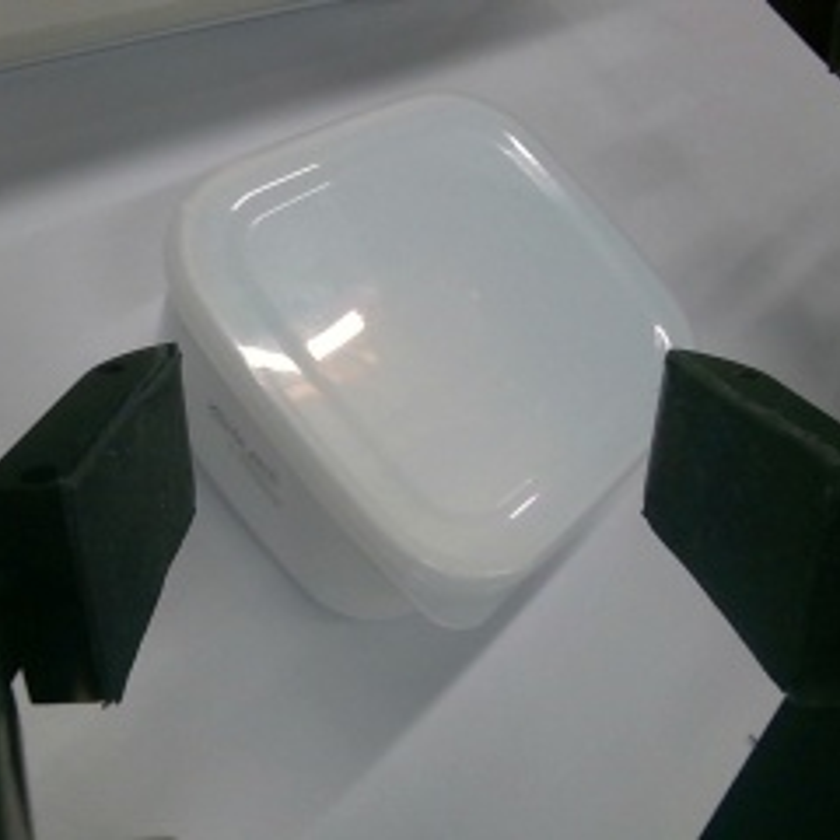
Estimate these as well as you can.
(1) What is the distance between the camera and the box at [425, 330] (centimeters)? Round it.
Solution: 17
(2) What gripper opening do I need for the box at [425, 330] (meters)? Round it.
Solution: 0.11
